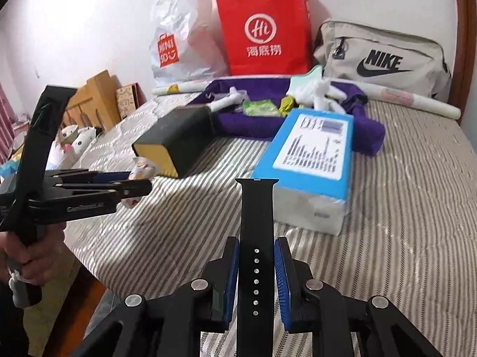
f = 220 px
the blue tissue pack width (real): 8.9 centimeters
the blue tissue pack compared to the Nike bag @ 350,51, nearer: the blue tissue pack
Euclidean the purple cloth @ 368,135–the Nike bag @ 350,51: 29.4 centimeters
